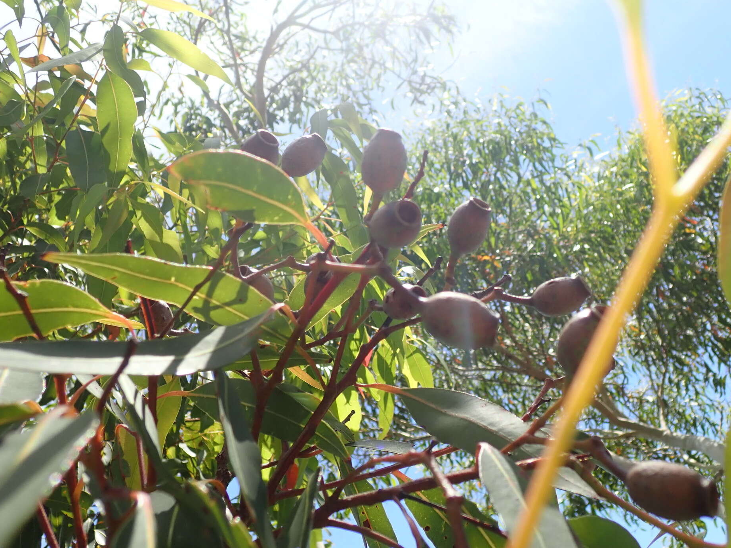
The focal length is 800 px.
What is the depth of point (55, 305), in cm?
21.1
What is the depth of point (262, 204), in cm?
20.8
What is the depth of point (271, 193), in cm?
20.6
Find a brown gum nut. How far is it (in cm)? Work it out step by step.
Location: (672, 491)
Edge pixels: (625, 478), (717, 504)
Size in pixels = √((717 - 625)² + (504 - 478)²) = 96 px
Actual size ≈ 2.0 cm
Depth = focal length · actual size / size in pixels = 800 · 2.0 / 96 = 16.7 cm
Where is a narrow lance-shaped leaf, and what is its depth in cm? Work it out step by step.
Location: (180, 286)
Edge pixels: (46, 255), (287, 323)
Size in pixels = √((287 - 46)² + (323 - 255)²) = 250 px
Actual size ≈ 6.3 cm
Depth = focal length · actual size / size in pixels = 800 · 6.3 / 250 = 20.2 cm
